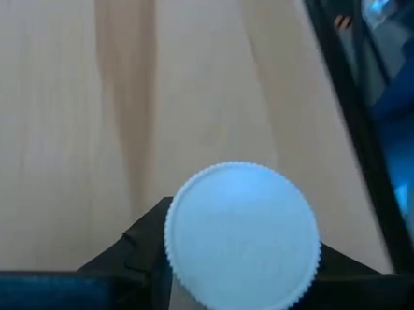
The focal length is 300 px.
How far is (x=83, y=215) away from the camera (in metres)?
0.108

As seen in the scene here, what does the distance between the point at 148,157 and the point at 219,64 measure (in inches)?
2.65

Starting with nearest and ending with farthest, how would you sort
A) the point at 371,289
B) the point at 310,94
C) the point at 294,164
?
the point at 371,289 → the point at 294,164 → the point at 310,94

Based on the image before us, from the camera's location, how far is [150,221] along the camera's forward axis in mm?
82

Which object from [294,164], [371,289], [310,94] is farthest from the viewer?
[310,94]

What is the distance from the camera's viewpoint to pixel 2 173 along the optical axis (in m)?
0.102

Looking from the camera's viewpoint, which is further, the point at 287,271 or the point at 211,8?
the point at 211,8

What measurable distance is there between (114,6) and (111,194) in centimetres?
9.3

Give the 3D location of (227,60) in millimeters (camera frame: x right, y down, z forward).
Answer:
(11, -51, 164)

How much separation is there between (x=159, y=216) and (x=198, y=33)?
0.112 m

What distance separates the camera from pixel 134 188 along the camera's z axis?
120 millimetres

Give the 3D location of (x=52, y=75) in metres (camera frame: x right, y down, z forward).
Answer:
(-0.064, -0.033, 0.122)

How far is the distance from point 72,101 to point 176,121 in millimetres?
46

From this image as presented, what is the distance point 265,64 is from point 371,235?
10.6 centimetres

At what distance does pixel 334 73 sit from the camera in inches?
7.51

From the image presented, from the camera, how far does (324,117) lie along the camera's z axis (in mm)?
178

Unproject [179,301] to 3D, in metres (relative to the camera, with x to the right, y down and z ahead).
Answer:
(-0.010, 0.054, 0.109)

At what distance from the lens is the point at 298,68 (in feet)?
0.597

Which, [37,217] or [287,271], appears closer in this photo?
[287,271]

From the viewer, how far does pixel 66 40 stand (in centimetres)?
12.9

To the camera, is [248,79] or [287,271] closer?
[287,271]

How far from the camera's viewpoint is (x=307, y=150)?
0.545 feet

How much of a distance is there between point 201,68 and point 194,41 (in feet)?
0.052
